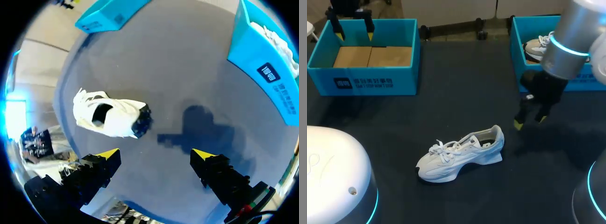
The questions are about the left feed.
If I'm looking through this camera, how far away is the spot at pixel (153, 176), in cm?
24.3 cm
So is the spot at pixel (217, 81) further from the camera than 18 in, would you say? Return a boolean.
False
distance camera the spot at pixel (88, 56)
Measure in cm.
32.2 cm
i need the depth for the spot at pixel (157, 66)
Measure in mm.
234 mm
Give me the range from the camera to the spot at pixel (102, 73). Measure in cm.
29.0 cm
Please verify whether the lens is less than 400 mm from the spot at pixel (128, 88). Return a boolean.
True
